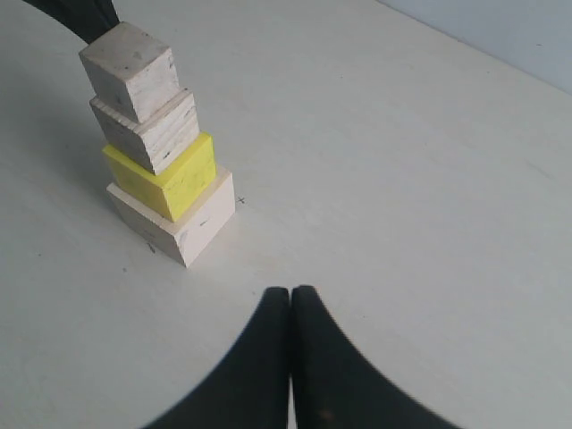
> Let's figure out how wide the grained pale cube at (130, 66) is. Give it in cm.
5.7 centimetres
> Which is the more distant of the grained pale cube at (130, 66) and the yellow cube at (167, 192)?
the yellow cube
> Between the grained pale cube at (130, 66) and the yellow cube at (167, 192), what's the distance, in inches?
4.1 inches
